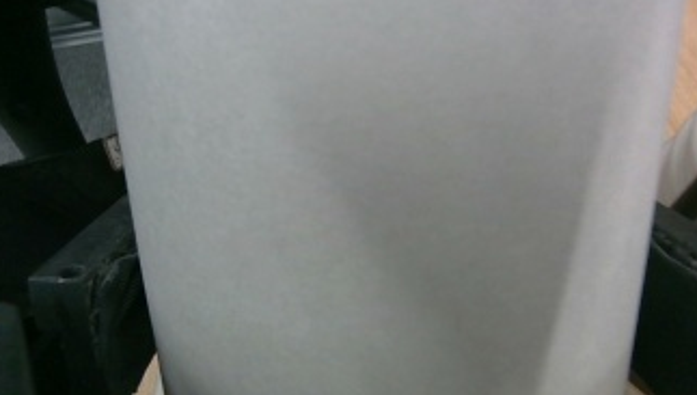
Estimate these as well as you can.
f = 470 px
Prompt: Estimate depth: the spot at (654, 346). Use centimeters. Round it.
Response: 8 cm

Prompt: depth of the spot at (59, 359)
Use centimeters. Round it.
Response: 6 cm

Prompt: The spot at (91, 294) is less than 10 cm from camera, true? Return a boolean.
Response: True

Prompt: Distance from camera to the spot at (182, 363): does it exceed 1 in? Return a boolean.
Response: True

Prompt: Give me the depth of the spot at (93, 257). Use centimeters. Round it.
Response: 7 cm

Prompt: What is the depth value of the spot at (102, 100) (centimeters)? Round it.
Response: 111 cm

